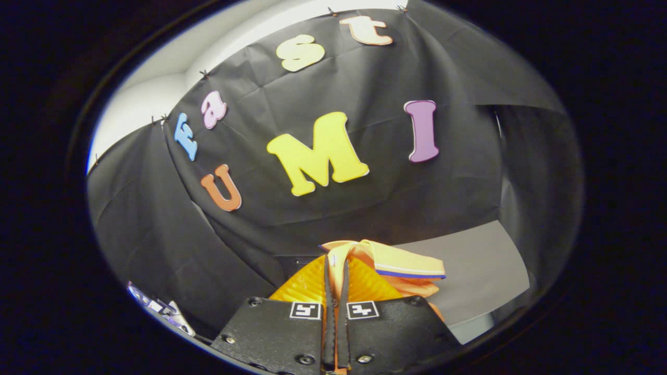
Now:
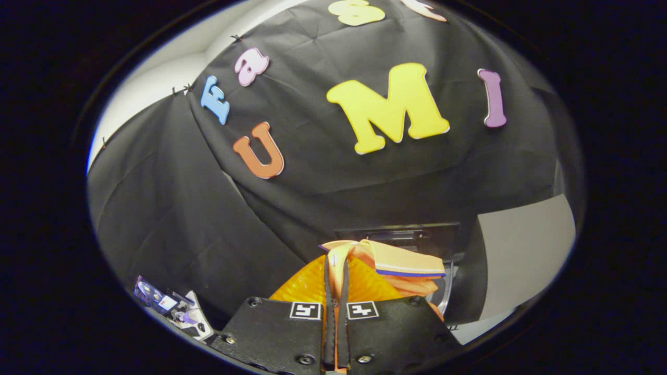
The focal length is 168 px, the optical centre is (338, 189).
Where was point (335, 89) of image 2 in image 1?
[273, 142]
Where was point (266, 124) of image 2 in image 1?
[225, 166]
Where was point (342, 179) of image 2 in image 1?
[285, 214]
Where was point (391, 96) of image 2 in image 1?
[315, 146]
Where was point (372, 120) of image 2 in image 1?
[302, 168]
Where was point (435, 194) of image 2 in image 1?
[368, 225]
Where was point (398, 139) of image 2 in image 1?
[325, 184]
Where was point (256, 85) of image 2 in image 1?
[217, 129]
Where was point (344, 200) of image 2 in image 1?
[290, 231]
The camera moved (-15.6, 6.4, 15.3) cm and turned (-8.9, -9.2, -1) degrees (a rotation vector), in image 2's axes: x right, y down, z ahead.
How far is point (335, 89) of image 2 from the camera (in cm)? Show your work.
In image 1: (273, 142)
Lens distortion: too large to triangulate
Depth by eye ≈ 49.4 cm
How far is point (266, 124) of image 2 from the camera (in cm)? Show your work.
In image 1: (225, 166)
Lens distortion: too large to triangulate
Depth by eye ≈ 65.8 cm
